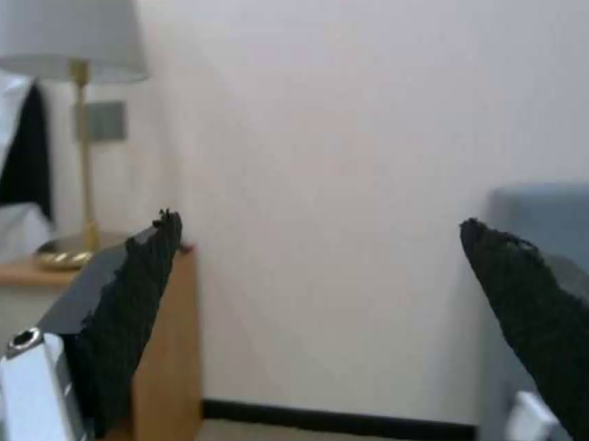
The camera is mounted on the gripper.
### Q: distance between the point at (x=66, y=160) and the point at (x=18, y=86)? Answer in inches. Round it.
8 inches

### Let me know the depth of the point at (x=71, y=132). Answer in inches. Round it.
42 inches

### what depth is the point at (x=294, y=319) at
Answer in inches. Round it.
39 inches

### How far into the scene is the point at (x=296, y=358), counting from the camera? Answer in inches. Round it.
40 inches

### Can you tell how far the point at (x=18, y=86) is from the camera? Answer in inches. Round it.
39 inches

### Tell me how far into the scene the point at (x=281, y=221) sits, measured from the camera. Answer in inches. Round it.
39 inches

